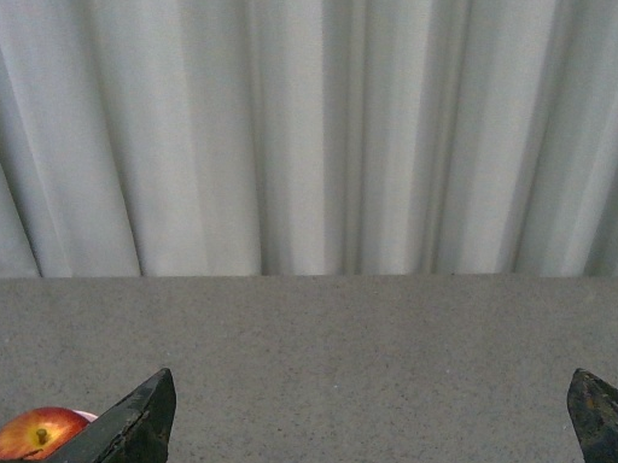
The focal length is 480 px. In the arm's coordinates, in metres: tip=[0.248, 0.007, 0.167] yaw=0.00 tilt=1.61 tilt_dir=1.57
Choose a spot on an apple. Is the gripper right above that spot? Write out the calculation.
Apple: pixel (39, 434)
Where the gripper would land: below the picture
Offset right in the picture ≈ -0.216 m
Offset up in the picture ≈ 0.171 m
Picture right, in the arm's axes = (cos(yaw), sin(yaw)) = (cos(0.00), sin(0.00)) = (1.000, 0.000)
Picture up, in the arm's axes = (-sin(yaw), cos(yaw)) = (0.000, 1.000)
Move = offset right × picture right + offset up × picture up = -0.216 × (1.000, 0.000) + 0.171 × (0.000, 1.000) = (-0.216, 0.171) m
Goal = tip + move = (0.248, 0.007) + (-0.216, 0.171) = (0.032, 0.178) m
Length of the move = √((-0.216)² + 0.171²) = 0.275 m
Lined up (within 0.02 m)? 0.275 ≥ 0.02, so no
